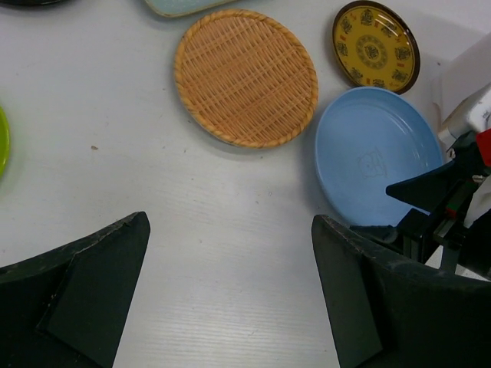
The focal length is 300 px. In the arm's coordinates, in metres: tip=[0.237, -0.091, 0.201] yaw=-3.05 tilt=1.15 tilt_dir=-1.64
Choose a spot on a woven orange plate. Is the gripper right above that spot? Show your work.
Woven orange plate: at (245, 77)
Where the gripper would land: (179, 240)
Offset right in the image ~ 0.068 m
Offset up in the image ~ 0.197 m
Image right, in the arm's axes = (cos(yaw), sin(yaw)) = (cos(-3.05), sin(-3.05)) = (-0.996, -0.091)
Image up, in the arm's axes = (-sin(yaw), cos(yaw)) = (0.091, -0.996)
Move = offset right * image right + offset up * image up = 0.068 * (-0.996, -0.091) + 0.197 * (0.091, -0.996) = (-0.050, -0.202) m
Target = tip + move = (0.237, -0.091) + (-0.050, -0.202) = (0.187, -0.293) m
Length of the move = sqrt((-0.050)**2 + (-0.202)**2) = 0.208 m
Lined up (within 0.02 m)? 0.208 >= 0.02, so no
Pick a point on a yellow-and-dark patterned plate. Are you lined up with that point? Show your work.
Yellow-and-dark patterned plate: at (376, 46)
Where the gripper would land: (179, 240)
Offset right in the image ~ 0.274 m
Offset up in the image ~ 0.289 m
Image right, in the arm's axes = (cos(yaw), sin(yaw)) = (cos(-3.05), sin(-3.05)) = (-0.996, -0.091)
Image up, in the arm's axes = (-sin(yaw), cos(yaw)) = (0.091, -0.996)
Move = offset right * image right + offset up * image up = 0.274 * (-0.996, -0.091) + 0.289 * (0.091, -0.996) = (-0.247, -0.313) m
Target = tip + move = (0.237, -0.091) + (-0.247, -0.313) = (-0.010, -0.404) m
Length of the move = sqrt((-0.247)**2 + (-0.313)**2) = 0.399 m
Lined up (within 0.02 m)? 0.399 >= 0.02, so no
